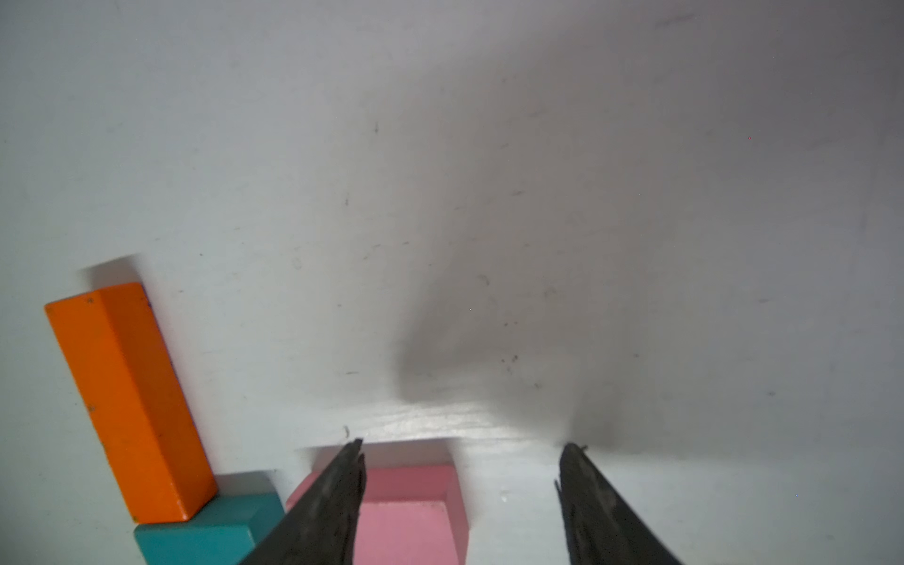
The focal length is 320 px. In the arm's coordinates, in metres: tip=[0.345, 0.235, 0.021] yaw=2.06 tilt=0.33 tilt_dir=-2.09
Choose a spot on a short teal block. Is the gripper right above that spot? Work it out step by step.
Short teal block: pixel (208, 540)
Spot straight below the gripper: (459, 434)
Offset right in the image ≈ -0.093 m
Offset up in the image ≈ -0.045 m
Image right, in the arm's axes = (cos(yaw), sin(yaw)) = (cos(2.06), sin(2.06)) = (-0.470, 0.883)
Image up, in the arm's axes = (-sin(yaw), cos(yaw)) = (-0.883, -0.470)
Move = offset right * image right + offset up * image up = -0.093 * (-0.470, 0.883) + (-0.045) * (-0.883, -0.470) = (0.083, -0.061) m
Goal = tip + move = (0.345, 0.235) + (0.083, -0.061) = (0.428, 0.174) m
Length of the move = sqrt(0.083^2 + (-0.061)^2) = 0.103 m
Lined up (within 0.02 m)? 0.103 >= 0.02, so no
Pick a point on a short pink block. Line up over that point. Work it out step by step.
Short pink block: pixel (412, 522)
Spot straight below the gripper: (459, 434)
Offset right in the image ≈ -0.014 m
Offset up in the image ≈ -0.023 m
Image right, in the arm's axes = (cos(yaw), sin(yaw)) = (cos(2.06), sin(2.06)) = (-0.470, 0.883)
Image up, in the arm's axes = (-sin(yaw), cos(yaw)) = (-0.883, -0.470)
Move = offset right * image right + offset up * image up = -0.014 * (-0.470, 0.883) + (-0.023) * (-0.883, -0.470) = (0.027, -0.002) m
Goal = tip + move = (0.345, 0.235) + (0.027, -0.002) = (0.372, 0.233) m
Length of the move = sqrt(0.027^2 + (-0.002)^2) = 0.027 m
Already lined up (within 0.02 m)? 0.027 >= 0.02, so no
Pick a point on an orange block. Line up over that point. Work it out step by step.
Orange block: pixel (105, 324)
Spot straight below the gripper: (459, 434)
Offset right in the image ≈ -0.120 m
Offset up in the image ≈ 0.033 m
Image right, in the arm's axes = (cos(yaw), sin(yaw)) = (cos(2.06), sin(2.06)) = (-0.470, 0.883)
Image up, in the arm's axes = (-sin(yaw), cos(yaw)) = (-0.883, -0.470)
Move = offset right * image right + offset up * image up = -0.120 * (-0.470, 0.883) + 0.033 * (-0.883, -0.470) = (0.027, -0.121) m
Goal = tip + move = (0.345, 0.235) + (0.027, -0.121) = (0.372, 0.114) m
Length of the move = sqrt(0.027^2 + (-0.121)^2) = 0.124 m
Already lined up (within 0.02 m)? 0.124 >= 0.02, so no
